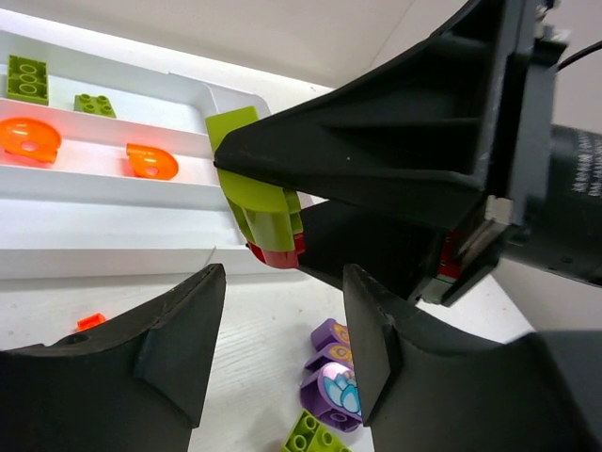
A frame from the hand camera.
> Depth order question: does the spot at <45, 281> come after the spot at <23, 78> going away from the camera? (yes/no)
No
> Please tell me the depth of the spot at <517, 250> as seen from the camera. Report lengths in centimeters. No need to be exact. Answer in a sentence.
The picture puts the spot at <517, 250> at a depth of 14 centimeters.
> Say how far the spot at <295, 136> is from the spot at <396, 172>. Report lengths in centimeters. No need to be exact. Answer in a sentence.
The straight-line distance between the spot at <295, 136> and the spot at <396, 172> is 4 centimeters.
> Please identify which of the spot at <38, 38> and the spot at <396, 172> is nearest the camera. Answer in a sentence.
Of the spot at <38, 38> and the spot at <396, 172>, the shallower in depth is the spot at <396, 172>.
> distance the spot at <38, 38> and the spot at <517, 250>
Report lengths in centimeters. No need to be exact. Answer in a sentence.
The vector from the spot at <38, 38> to the spot at <517, 250> has a length of 54 centimeters.
